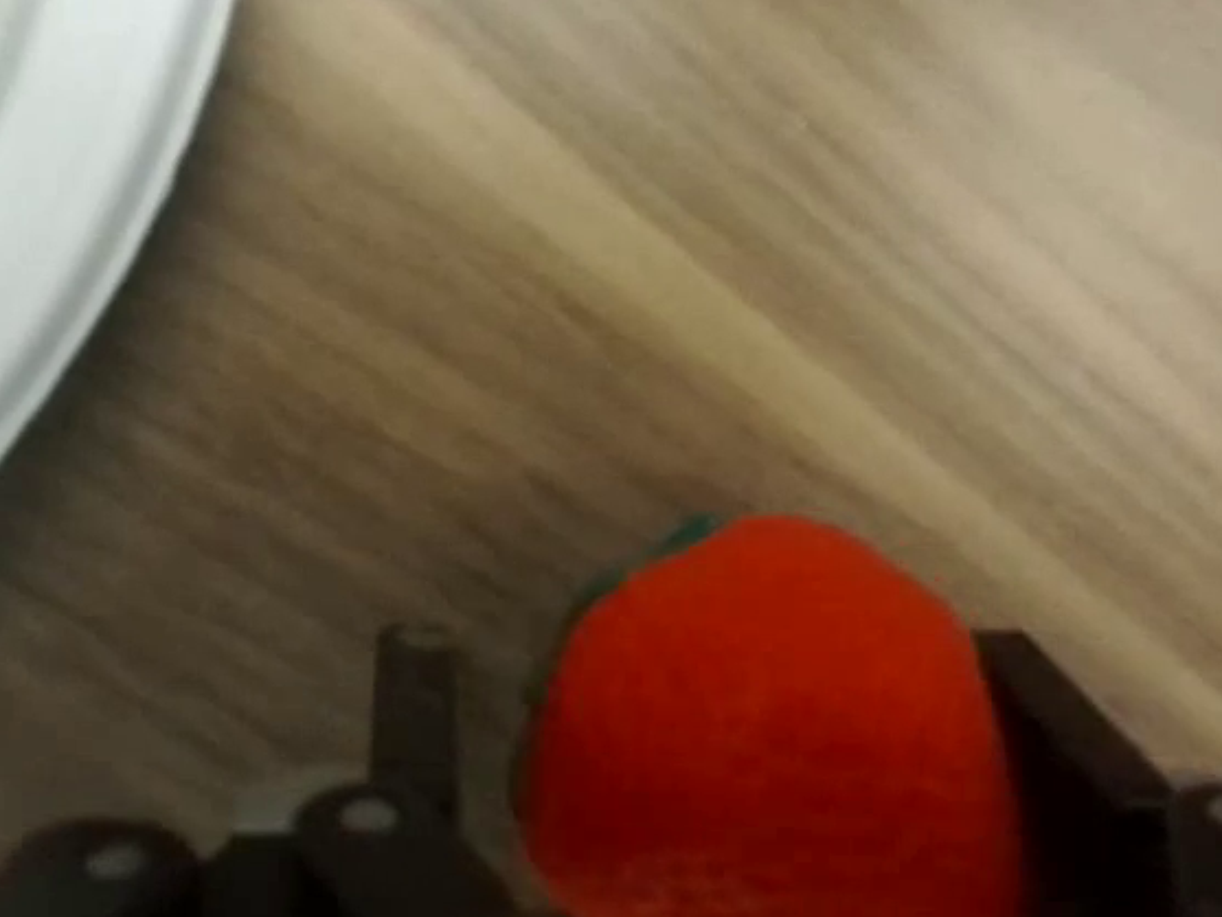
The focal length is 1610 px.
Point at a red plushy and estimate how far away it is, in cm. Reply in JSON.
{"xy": [771, 782], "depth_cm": 13.9}
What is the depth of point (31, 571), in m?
0.171
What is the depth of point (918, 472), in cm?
17.2
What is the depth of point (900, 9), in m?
0.160
